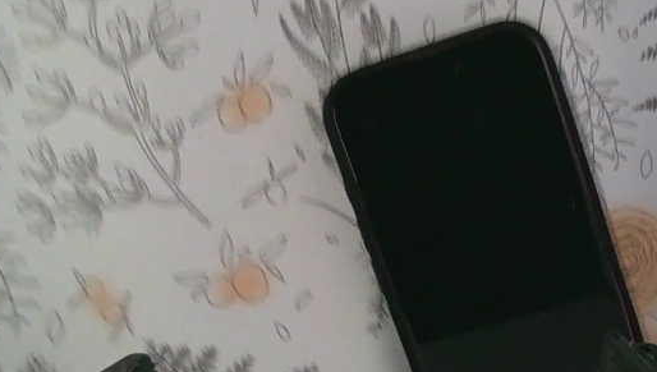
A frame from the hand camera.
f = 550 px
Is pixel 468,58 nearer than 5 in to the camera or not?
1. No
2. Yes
1

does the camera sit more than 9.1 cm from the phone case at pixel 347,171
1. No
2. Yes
2

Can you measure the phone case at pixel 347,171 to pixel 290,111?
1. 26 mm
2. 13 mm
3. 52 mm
1

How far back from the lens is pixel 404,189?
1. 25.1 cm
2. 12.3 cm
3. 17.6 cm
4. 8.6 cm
3

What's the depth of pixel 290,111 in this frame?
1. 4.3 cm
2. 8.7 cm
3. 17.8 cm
3

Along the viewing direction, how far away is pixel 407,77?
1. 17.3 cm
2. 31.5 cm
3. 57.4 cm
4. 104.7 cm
1

